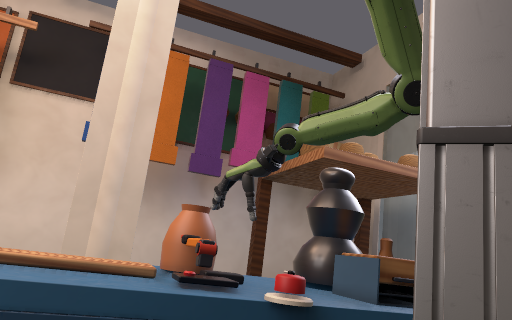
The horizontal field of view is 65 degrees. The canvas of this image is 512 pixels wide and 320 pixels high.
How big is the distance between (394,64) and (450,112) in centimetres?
48.5

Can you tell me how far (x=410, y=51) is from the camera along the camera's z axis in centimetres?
79.3

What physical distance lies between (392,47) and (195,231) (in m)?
0.783

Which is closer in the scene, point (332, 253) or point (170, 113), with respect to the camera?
point (332, 253)

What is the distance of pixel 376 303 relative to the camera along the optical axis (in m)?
1.052

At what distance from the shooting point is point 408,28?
78.4 centimetres

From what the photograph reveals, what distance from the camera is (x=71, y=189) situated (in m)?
4.004

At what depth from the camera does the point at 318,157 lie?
2458 millimetres

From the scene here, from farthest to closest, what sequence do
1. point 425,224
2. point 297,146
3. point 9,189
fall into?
point 9,189 → point 297,146 → point 425,224

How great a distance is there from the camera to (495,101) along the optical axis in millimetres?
352

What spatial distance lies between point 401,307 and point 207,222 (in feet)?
2.034

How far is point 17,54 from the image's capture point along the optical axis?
13.144 feet

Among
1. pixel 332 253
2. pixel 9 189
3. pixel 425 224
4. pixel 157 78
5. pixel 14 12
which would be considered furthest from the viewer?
pixel 14 12

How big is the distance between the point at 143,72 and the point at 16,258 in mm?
1718

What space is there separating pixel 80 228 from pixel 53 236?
2027 mm

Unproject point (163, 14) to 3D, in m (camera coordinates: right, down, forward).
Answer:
(-0.589, -0.926, 2.541)

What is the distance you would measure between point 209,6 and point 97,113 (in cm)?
220.1

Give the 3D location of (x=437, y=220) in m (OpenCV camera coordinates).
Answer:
(0.154, 0.051, 0.338)

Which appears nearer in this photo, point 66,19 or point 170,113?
point 170,113

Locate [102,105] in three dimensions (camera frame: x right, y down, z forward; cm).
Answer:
(-88.9, -31.6, 231.2)

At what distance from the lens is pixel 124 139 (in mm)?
2316

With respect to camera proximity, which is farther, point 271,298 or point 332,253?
point 332,253

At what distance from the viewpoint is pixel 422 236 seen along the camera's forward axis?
0.335 meters
